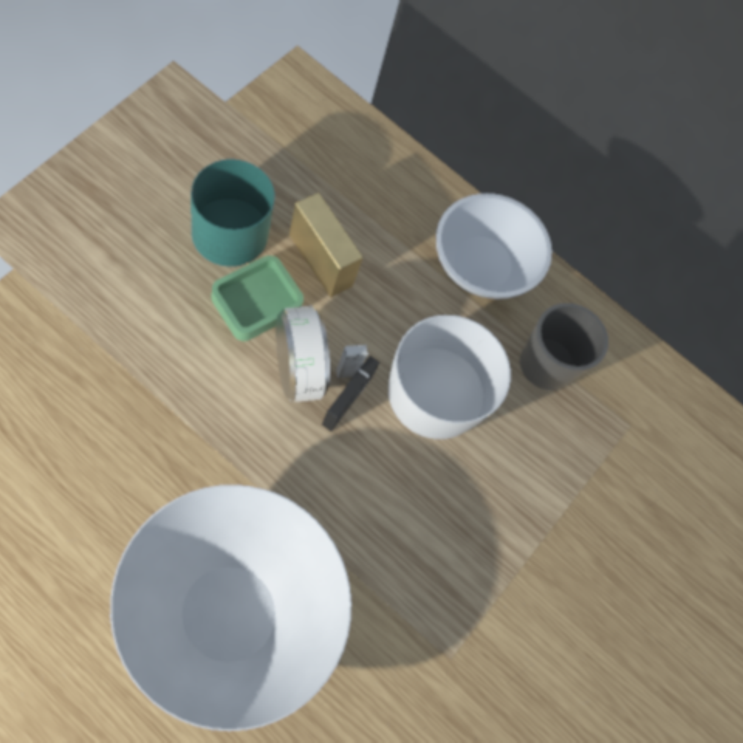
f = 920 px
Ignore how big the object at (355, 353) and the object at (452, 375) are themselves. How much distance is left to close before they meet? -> 25 millimetres
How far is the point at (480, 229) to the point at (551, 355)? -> 148 millimetres
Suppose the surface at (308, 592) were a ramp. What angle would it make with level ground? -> 51 deg
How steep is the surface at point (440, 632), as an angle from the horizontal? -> 0 deg
